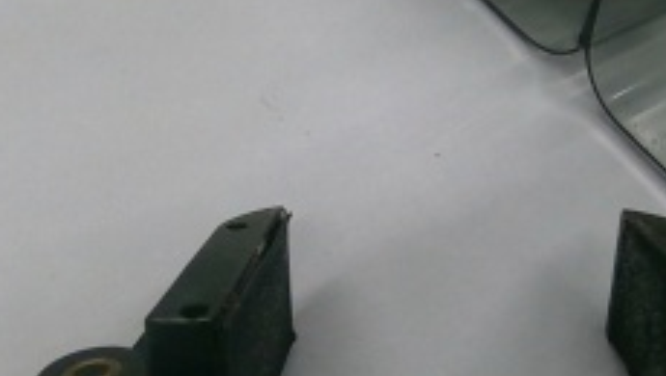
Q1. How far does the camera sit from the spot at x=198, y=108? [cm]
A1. 14 centimeters

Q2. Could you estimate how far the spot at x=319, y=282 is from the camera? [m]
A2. 0.11 meters

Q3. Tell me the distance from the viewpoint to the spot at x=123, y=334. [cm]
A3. 11 centimeters

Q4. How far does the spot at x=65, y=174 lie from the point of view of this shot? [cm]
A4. 13 centimeters

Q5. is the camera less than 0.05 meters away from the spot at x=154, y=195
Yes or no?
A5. No

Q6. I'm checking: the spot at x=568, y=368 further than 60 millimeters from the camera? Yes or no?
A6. Yes

